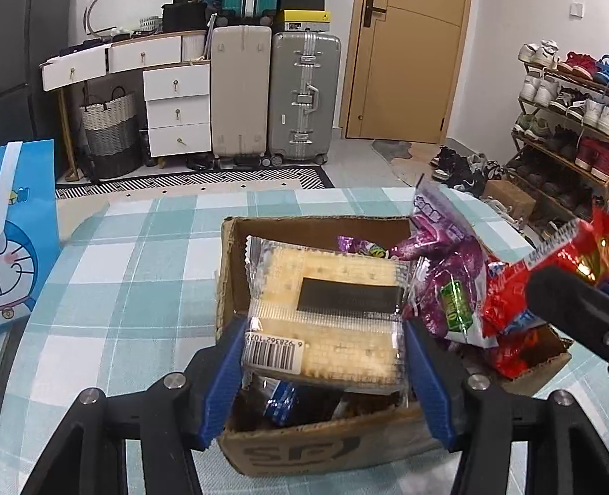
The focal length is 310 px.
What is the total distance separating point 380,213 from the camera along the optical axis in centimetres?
48.6

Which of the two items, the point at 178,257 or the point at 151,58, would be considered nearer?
the point at 178,257

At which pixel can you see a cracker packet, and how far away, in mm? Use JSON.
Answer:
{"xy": [328, 308], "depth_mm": 128}

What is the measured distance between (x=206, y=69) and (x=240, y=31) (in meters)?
0.262

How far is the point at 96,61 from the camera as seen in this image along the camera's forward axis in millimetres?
1114

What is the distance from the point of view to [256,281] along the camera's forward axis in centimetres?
14.1

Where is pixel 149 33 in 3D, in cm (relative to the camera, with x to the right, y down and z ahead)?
(-87.6, -115.5, 122.9)

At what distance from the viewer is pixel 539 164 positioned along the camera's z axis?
1.384 metres

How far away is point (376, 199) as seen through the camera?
527 millimetres

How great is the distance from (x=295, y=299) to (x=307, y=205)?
0.363m

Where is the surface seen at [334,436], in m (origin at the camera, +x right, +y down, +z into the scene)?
(0.012, 0.086, 0.120)

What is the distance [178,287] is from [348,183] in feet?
4.542

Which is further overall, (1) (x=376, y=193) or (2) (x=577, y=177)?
(2) (x=577, y=177)

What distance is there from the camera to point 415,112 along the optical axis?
224.3 cm

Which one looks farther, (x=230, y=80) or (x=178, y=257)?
(x=230, y=80)

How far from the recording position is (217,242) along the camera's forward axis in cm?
39.1

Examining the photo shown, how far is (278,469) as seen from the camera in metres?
0.156

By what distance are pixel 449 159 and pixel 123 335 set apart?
2048mm
